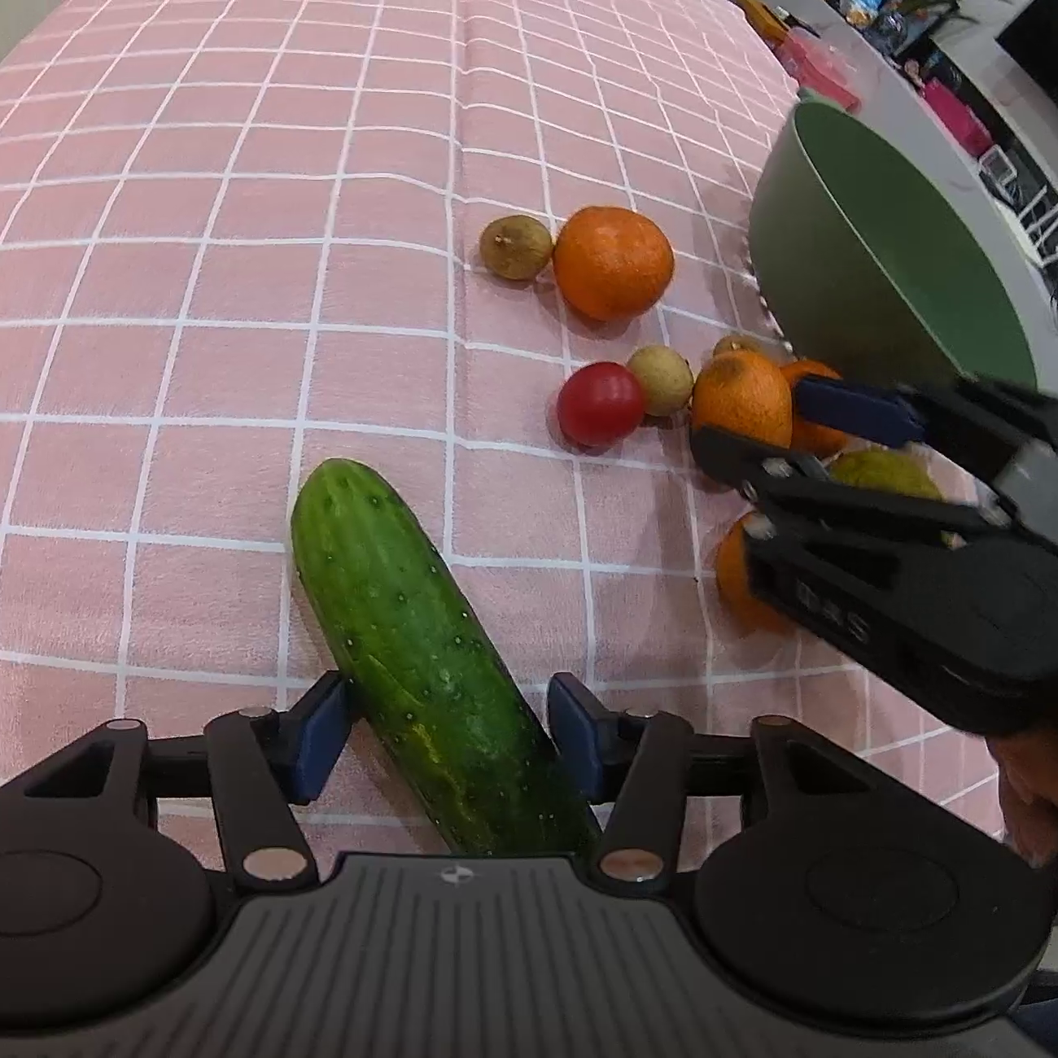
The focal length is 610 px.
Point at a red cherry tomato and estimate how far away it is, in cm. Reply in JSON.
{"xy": [599, 402], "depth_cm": 18.8}
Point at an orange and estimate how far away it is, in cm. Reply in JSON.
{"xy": [613, 262], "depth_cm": 19.1}
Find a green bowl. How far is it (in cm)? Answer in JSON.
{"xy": [875, 281], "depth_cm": 17.0}
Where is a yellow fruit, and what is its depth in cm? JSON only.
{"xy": [662, 373], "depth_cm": 19.7}
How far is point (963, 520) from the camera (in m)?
0.098
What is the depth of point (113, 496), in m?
0.161
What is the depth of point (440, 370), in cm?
19.7
